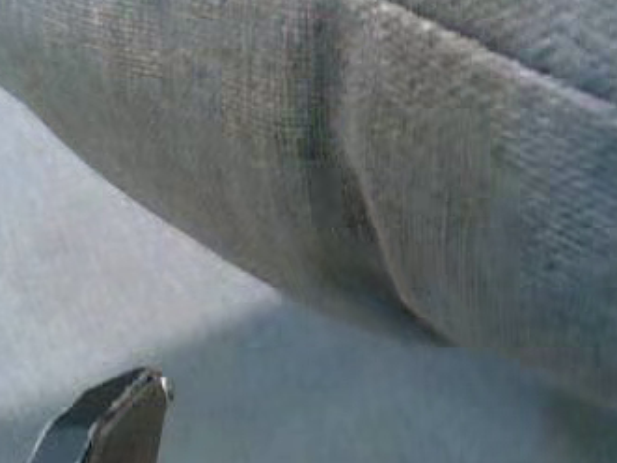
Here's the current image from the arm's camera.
how much behind the pillow at (491, 112) is the point at (310, 193)
(a) 1.2 inches
(b) 2.4 inches
(c) 4.6 inches
Answer:
a
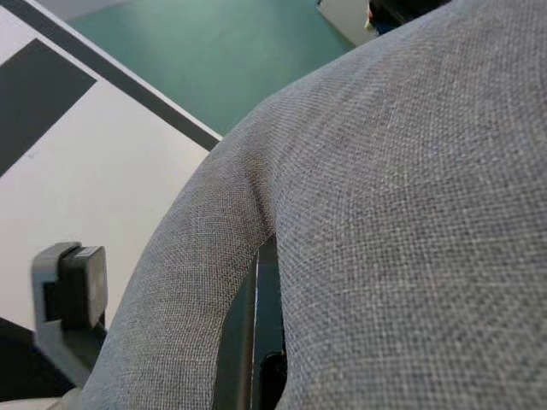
how much behind the pillow fabric at (385, 213) is the point at (480, 345)
Answer:
0.8 inches
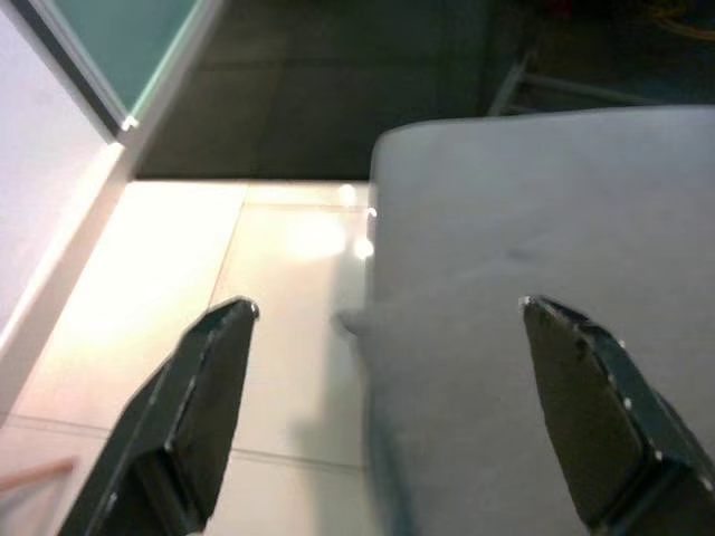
how much behind the point at (381, 197) is the point at (89, 226)
(a) 31.1 inches
(b) 18.1 inches
(c) 53.6 inches
Answer:
b
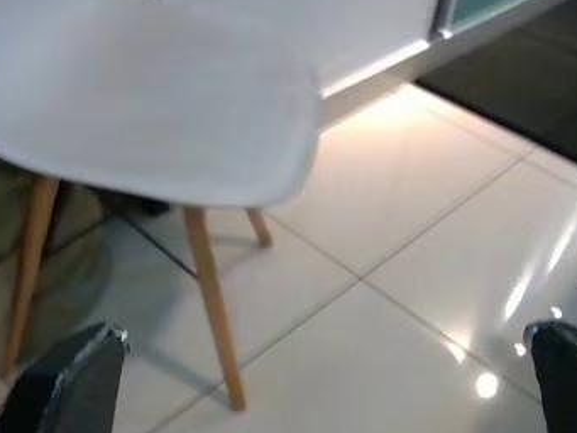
how much behind the point at (173, 349) is the point at (344, 263)
(a) 2.8 inches
(b) 7.1 inches
(c) 4.5 inches
(d) 1.8 inches
Answer:
b
